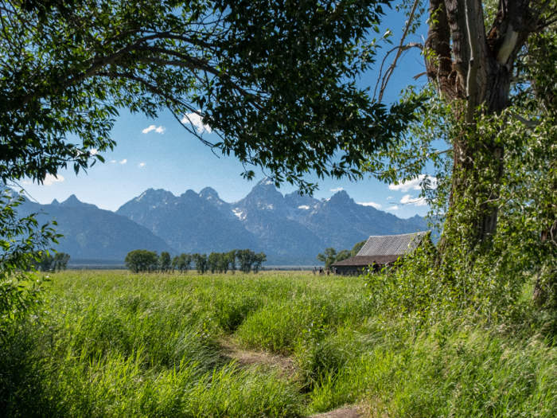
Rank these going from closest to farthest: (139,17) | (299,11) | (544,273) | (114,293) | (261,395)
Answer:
1. (299,11)
2. (261,395)
3. (139,17)
4. (544,273)
5. (114,293)

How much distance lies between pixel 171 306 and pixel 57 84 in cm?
559

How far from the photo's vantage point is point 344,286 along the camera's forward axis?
48.3ft

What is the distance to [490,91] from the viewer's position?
7.22m

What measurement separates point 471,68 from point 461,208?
2.89 m

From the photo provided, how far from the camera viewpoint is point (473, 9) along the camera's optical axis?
6594 millimetres

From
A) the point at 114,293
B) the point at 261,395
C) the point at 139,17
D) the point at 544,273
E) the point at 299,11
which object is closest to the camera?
the point at 299,11

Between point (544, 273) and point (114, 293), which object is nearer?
point (544, 273)

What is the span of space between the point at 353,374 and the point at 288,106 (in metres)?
3.90

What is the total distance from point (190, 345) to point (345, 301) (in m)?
5.04

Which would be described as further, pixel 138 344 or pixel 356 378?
pixel 138 344

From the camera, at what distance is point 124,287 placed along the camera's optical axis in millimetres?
11906

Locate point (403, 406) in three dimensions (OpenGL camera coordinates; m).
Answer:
(1.40, -2.21, -3.72)

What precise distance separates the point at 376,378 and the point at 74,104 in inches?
233

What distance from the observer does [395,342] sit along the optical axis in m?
5.47

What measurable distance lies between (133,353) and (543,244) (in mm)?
6986

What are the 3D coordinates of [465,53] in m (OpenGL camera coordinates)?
(4.02, 3.34, -7.18)

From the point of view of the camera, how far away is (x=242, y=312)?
920cm

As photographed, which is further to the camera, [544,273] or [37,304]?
[544,273]

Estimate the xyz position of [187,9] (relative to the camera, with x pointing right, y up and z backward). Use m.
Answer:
(-1.27, 2.79, -4.65)

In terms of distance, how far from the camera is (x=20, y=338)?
4.39m

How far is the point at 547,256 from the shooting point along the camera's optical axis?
580 cm

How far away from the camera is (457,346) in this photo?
4398 mm
